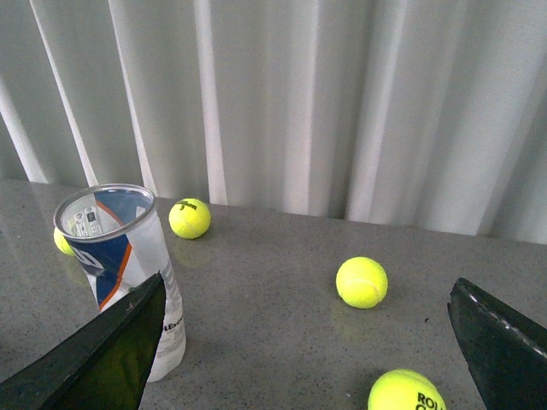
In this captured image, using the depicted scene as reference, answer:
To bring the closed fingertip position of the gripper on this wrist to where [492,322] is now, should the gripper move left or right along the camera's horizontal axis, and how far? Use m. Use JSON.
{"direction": "right", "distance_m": 0.045}

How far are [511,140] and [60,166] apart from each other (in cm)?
88.5

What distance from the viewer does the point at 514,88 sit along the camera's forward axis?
49.2 centimetres

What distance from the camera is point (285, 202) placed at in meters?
0.682

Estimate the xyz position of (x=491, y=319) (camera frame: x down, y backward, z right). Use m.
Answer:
(0.027, -0.082, 0.053)

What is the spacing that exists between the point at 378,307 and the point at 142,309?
0.435m

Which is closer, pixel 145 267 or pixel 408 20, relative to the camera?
pixel 145 267

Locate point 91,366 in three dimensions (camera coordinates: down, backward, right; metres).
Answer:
(0.031, -0.067, -0.036)

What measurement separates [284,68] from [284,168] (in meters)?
0.179

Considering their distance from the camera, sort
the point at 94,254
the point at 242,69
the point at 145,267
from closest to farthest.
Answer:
the point at 94,254 → the point at 145,267 → the point at 242,69

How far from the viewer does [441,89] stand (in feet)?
1.718

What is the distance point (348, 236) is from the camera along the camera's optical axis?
0.615 meters

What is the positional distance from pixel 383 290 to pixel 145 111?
504mm

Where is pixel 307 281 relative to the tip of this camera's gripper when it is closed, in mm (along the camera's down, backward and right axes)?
(85, -408, 42)

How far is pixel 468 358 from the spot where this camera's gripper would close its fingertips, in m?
0.049

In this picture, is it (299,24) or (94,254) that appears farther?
(299,24)

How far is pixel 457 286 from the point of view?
0.097 meters

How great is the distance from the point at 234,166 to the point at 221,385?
1.304ft

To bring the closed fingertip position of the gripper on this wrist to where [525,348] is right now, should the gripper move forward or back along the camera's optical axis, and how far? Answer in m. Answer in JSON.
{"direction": "back", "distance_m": 0.027}

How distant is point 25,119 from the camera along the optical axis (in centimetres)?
68.2

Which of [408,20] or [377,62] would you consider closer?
[408,20]

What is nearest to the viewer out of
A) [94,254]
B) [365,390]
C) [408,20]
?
[94,254]

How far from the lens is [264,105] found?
59.4 cm

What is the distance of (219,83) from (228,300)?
1.145 feet

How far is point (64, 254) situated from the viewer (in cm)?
55.5

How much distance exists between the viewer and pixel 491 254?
0.577m

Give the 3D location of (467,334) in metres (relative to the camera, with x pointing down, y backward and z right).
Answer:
(0.034, -0.091, 0.052)
